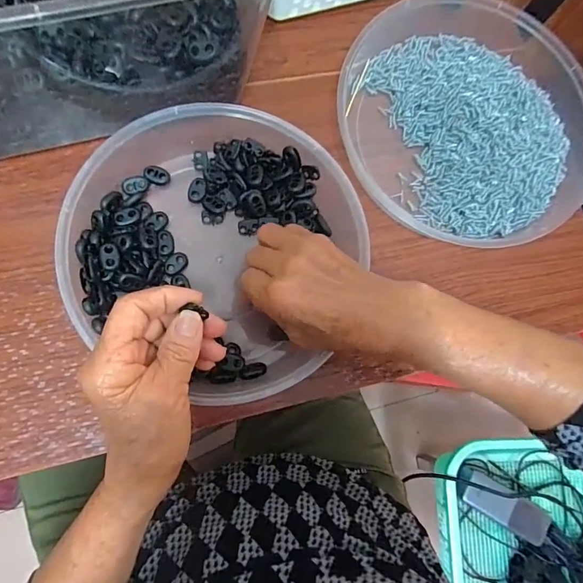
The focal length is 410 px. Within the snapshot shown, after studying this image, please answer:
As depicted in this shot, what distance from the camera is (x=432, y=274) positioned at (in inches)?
14.87

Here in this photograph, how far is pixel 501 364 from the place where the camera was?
0.818ft

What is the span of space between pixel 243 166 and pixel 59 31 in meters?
0.153

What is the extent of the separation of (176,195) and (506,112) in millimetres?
300

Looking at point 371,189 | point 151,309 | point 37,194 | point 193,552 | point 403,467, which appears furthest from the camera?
point 403,467

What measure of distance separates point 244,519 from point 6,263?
0.279 meters

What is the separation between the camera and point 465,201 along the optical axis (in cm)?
38.2

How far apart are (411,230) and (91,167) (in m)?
0.272

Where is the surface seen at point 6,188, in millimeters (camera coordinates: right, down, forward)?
(-235, -84, 324)

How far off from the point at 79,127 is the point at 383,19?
0.278m

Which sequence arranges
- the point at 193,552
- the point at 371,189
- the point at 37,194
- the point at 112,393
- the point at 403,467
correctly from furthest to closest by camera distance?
the point at 403,467 > the point at 371,189 > the point at 37,194 > the point at 193,552 > the point at 112,393

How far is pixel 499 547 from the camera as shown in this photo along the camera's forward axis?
66.2 cm

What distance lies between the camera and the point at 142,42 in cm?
28.0

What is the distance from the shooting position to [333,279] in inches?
10.40

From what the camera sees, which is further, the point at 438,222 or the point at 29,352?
the point at 438,222

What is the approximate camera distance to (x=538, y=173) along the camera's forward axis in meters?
0.392

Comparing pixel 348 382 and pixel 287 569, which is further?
pixel 348 382

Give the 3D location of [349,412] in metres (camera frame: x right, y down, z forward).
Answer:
(0.065, 0.139, 0.465)

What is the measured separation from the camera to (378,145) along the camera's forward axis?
0.396 meters

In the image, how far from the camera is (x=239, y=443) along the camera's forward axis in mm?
477

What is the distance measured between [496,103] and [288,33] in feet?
0.662

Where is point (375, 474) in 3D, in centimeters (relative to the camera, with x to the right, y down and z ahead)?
(8.7, 19.4, 42.5)

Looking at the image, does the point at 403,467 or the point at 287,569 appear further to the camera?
the point at 403,467
